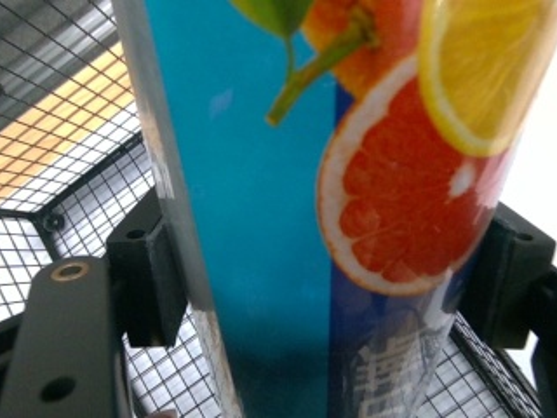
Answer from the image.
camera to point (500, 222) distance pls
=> It's 78 mm away.
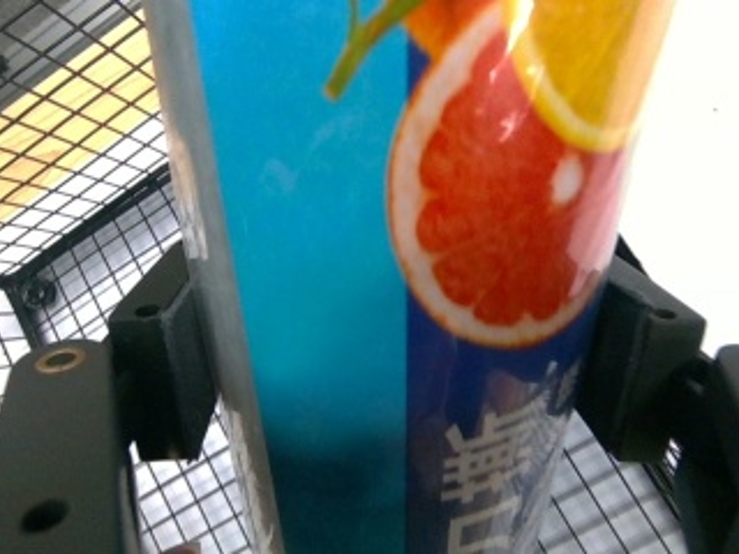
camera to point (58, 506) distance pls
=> It's 48 mm away.
